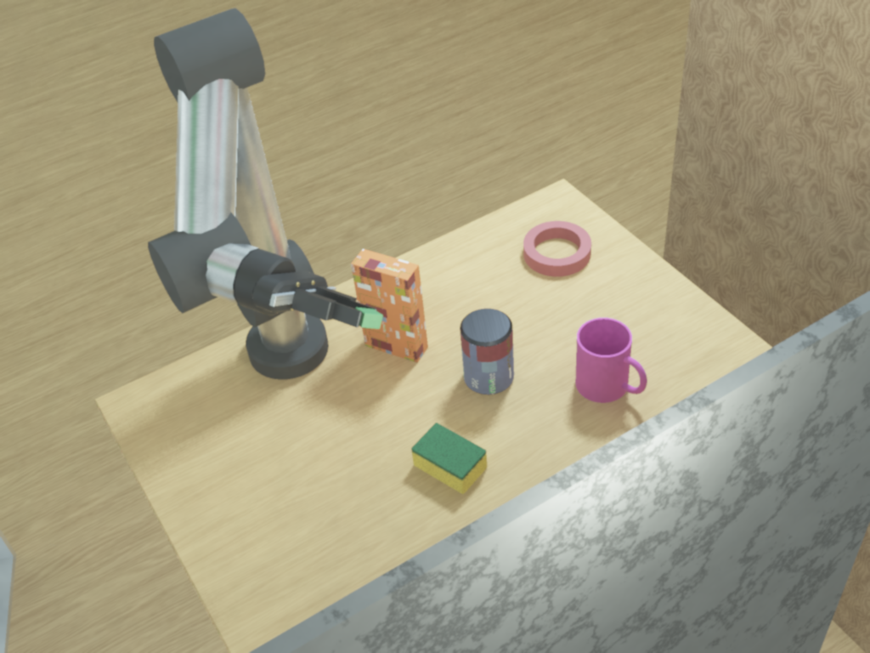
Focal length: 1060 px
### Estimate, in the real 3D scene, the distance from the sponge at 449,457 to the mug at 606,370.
0.25 meters

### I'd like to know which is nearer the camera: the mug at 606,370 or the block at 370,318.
the block

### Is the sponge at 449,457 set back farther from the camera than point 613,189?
no

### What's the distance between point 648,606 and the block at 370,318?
0.49 meters

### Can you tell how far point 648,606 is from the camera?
1.27 meters

